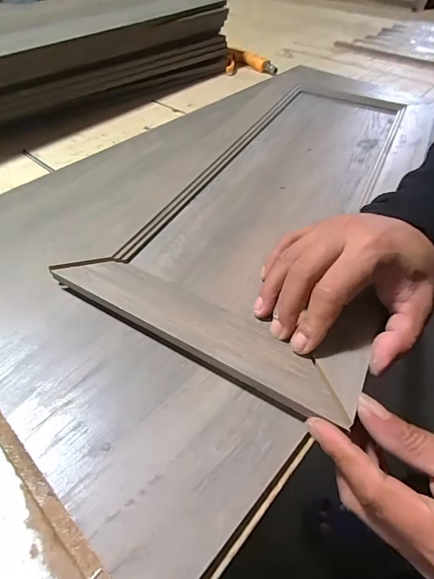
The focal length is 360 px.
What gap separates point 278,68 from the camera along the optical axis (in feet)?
2.185

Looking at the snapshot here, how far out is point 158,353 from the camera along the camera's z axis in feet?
0.842

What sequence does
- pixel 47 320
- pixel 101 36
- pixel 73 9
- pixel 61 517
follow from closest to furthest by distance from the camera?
1. pixel 61 517
2. pixel 47 320
3. pixel 101 36
4. pixel 73 9

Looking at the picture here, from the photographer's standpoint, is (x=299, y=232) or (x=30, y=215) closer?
(x=299, y=232)

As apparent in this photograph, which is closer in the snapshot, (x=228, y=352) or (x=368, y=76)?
(x=228, y=352)

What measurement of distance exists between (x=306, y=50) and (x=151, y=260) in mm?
727

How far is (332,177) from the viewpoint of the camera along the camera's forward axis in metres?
0.420

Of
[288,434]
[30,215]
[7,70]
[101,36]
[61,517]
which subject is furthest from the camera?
[101,36]

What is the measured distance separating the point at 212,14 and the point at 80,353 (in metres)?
0.643

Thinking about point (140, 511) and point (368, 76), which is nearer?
point (140, 511)

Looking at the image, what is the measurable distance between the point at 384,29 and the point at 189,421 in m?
1.054

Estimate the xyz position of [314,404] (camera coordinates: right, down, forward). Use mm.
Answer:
(55, 68, 228)

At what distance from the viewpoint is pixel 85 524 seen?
0.602 ft

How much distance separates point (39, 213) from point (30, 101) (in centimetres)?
20.9

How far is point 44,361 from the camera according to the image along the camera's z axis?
0.790 feet

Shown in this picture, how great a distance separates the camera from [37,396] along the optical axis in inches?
8.78

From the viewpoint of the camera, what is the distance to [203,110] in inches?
21.34

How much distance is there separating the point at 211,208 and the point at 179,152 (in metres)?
0.125

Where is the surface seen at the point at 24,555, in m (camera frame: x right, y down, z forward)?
(-0.099, 0.135, 0.174)

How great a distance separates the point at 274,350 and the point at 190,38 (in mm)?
585

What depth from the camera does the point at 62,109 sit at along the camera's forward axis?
1.562ft

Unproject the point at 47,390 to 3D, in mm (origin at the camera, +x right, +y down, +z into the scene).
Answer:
(-114, 67, 227)

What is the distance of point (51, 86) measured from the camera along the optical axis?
0.446 metres
